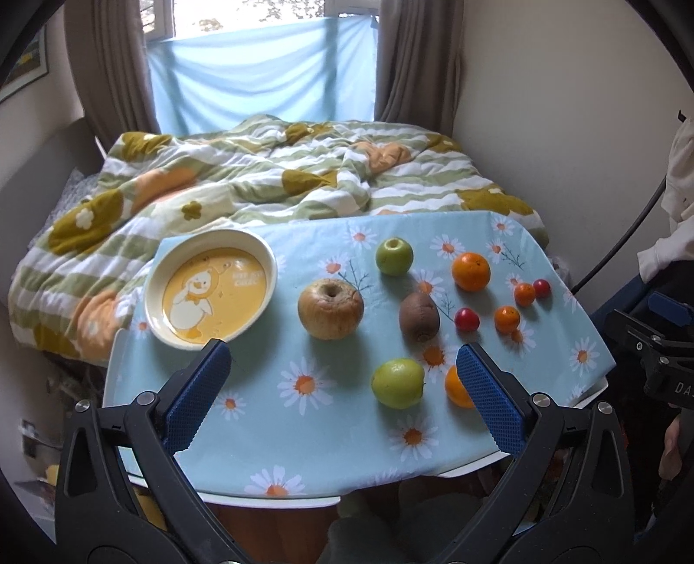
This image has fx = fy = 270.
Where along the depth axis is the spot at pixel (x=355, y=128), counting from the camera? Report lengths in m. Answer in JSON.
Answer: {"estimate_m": 1.164}
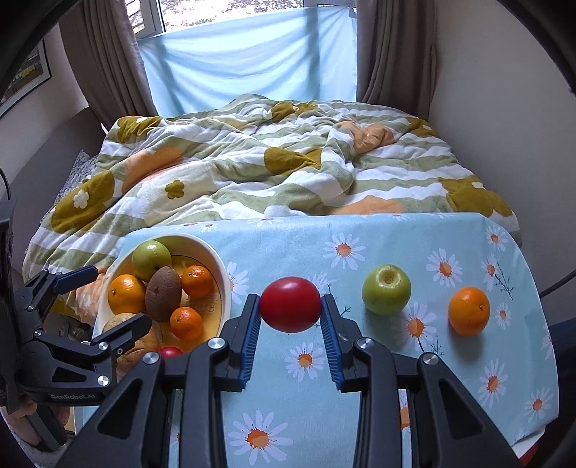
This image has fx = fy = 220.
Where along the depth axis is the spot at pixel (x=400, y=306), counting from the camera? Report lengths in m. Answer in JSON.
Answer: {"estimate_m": 0.193}
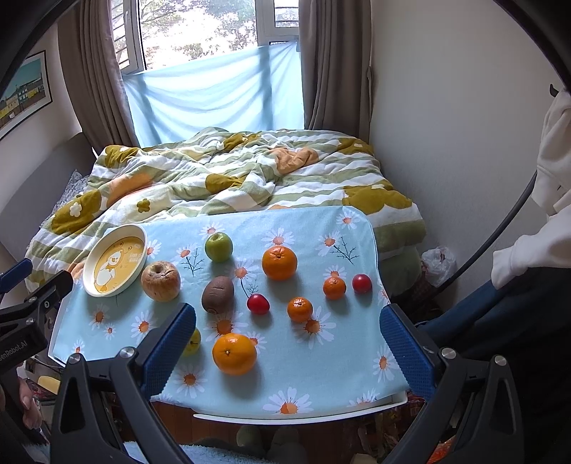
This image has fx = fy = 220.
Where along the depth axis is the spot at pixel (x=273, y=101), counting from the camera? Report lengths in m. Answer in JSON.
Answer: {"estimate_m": 1.326}
